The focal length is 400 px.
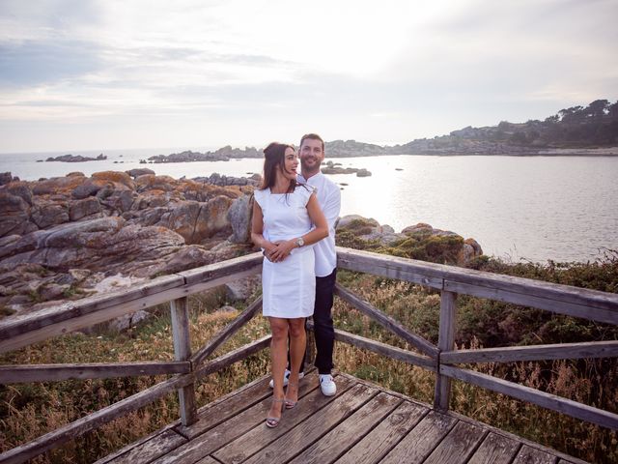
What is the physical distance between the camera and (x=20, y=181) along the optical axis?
3178 centimetres

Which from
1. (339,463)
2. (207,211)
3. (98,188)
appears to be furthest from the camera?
(98,188)

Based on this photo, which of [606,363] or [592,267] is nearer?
[606,363]

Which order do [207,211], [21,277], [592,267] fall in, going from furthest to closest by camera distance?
1. [207,211]
2. [21,277]
3. [592,267]

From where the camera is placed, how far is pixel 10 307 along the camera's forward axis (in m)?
13.1

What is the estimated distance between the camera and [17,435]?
13.6ft

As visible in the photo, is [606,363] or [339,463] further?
[606,363]

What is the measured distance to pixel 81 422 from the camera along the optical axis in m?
2.75

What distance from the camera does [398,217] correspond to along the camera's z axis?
28.2m

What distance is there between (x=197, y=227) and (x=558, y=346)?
74.4 feet

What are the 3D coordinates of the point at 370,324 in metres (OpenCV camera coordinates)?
(1.18, 1.78, 7.71)

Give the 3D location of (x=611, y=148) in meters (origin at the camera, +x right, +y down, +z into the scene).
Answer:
(40.91, -11.29, 53.94)

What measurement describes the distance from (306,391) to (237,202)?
686 inches

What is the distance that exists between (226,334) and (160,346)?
3.38 m

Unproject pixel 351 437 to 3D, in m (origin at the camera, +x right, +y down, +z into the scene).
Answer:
(0.35, 1.67, 3.25)

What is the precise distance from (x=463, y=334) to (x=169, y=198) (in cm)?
2672

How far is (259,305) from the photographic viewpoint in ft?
13.5

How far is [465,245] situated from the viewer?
46.4ft

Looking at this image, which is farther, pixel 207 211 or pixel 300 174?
pixel 207 211

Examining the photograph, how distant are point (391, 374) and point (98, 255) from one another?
61.6 ft

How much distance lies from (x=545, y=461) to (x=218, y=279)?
2.91 m

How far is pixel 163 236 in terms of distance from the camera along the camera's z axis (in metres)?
19.9

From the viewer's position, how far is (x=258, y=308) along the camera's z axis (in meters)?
4.14
